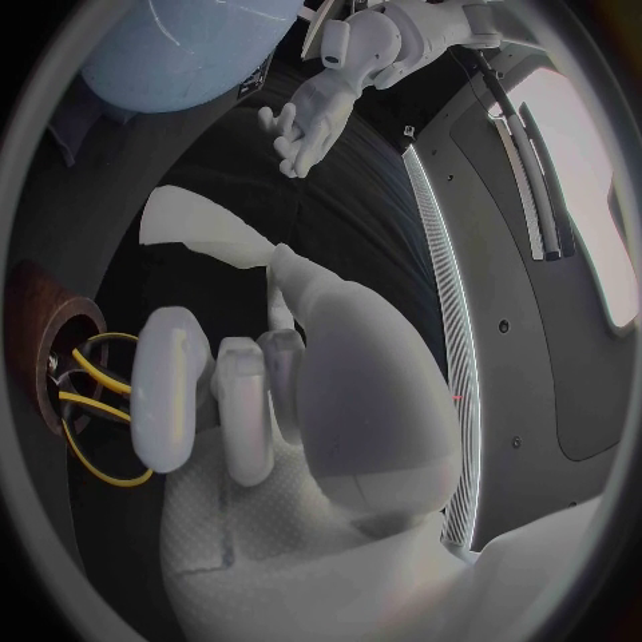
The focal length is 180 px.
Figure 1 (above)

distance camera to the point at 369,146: 156 cm
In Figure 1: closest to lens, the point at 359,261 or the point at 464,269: the point at 359,261
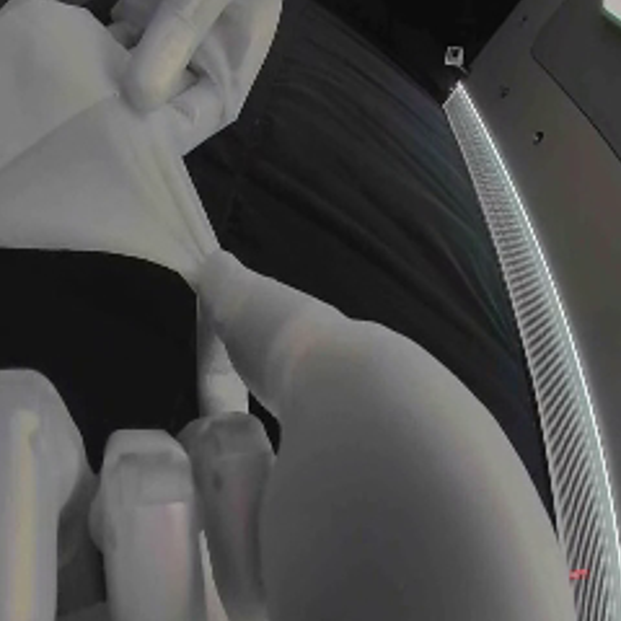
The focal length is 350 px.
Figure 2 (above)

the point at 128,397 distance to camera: 49 cm
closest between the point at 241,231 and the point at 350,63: the point at 241,231
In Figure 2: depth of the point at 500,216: 185 cm
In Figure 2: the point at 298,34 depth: 167 cm
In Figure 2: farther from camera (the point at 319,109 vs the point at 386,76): the point at 386,76
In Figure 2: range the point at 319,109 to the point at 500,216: 118 cm
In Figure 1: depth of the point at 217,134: 67 cm
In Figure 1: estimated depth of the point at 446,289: 134 cm
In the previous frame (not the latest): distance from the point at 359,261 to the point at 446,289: 100 cm
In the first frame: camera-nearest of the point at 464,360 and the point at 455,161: the point at 464,360
